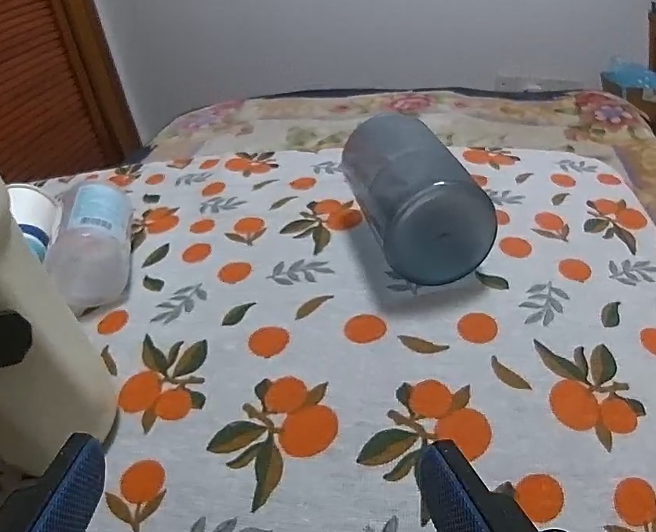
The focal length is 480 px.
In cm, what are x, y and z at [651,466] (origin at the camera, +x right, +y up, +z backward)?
(13.8, -7.7, -15.5)

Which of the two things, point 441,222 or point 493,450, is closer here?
point 493,450

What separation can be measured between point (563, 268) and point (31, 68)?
126.5 centimetres

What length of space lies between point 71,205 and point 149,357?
0.402 feet

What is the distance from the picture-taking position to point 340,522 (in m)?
0.159

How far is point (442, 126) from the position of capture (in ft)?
3.749

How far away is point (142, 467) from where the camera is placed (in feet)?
0.606

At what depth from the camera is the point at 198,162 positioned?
1.456 ft

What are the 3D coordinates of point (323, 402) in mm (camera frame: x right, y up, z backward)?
(-1, -60, -207)

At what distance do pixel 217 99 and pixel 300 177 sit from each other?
209.1 cm

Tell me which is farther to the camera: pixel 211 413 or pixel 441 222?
pixel 441 222

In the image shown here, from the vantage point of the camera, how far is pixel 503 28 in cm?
184.2

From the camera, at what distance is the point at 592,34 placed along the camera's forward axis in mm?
1755

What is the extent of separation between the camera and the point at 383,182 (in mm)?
256

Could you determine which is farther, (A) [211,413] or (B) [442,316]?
(B) [442,316]

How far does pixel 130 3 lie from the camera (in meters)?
1.976

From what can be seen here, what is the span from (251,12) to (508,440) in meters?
2.206

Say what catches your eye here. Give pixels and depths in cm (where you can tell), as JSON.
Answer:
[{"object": "clear bottle", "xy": [95, 240]}, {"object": "orange-print tablecloth", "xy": [354, 420], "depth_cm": 19.7}, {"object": "blue-grey tumbler", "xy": [420, 212], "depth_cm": 22.9}]
